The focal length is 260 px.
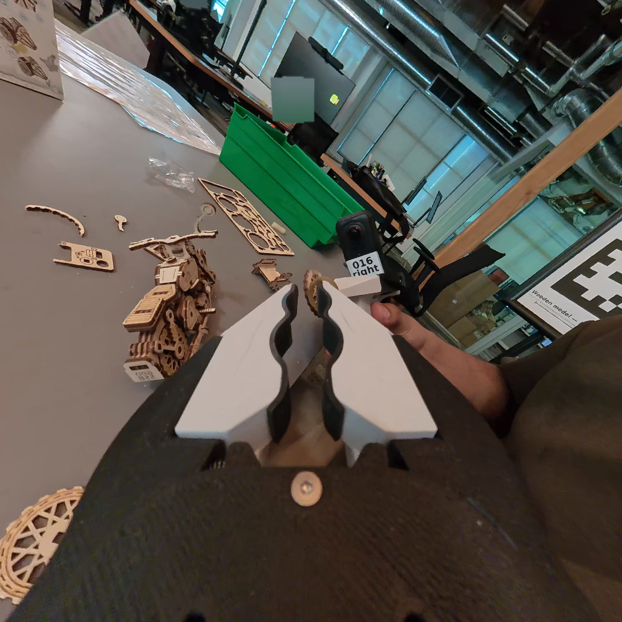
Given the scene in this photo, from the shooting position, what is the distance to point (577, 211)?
15.062 feet

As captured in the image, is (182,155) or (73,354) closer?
(73,354)

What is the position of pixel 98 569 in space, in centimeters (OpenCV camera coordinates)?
(-3.3, 4.0, 4.1)

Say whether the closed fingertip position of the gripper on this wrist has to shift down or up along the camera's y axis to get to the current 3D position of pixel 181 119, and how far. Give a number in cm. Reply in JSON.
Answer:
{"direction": "up", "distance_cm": 39.3}

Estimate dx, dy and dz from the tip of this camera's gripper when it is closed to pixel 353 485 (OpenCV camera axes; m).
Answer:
(0.008, 0.048, -0.102)

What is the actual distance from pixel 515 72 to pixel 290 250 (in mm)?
4806

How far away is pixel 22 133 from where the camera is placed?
236 millimetres

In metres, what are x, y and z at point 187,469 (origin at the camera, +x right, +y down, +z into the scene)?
(-0.027, 0.034, 0.056)

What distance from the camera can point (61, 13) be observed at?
2.833m

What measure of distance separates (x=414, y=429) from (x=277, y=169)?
1.695 feet

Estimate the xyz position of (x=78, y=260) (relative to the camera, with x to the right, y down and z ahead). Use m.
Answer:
(-0.163, -0.036, 0.183)

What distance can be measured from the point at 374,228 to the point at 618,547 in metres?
0.288

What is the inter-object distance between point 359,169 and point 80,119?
5.030 ft

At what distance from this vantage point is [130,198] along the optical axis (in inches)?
10.64

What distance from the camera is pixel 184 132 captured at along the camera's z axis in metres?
0.512

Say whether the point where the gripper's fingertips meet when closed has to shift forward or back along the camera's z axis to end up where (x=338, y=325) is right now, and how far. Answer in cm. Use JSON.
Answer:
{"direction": "back", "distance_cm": 5.2}

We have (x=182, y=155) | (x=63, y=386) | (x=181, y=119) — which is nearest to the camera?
(x=63, y=386)

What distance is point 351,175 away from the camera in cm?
171.2

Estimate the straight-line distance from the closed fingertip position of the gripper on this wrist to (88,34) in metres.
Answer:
2.903

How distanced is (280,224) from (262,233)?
3.86 inches

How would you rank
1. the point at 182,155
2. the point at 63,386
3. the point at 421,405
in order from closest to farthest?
the point at 421,405 → the point at 63,386 → the point at 182,155

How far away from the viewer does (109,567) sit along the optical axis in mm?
41

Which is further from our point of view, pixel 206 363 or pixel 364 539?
pixel 206 363

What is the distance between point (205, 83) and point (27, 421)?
271.3 cm

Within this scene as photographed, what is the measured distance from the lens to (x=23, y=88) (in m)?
0.282

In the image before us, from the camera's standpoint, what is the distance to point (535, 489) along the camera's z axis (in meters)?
0.187
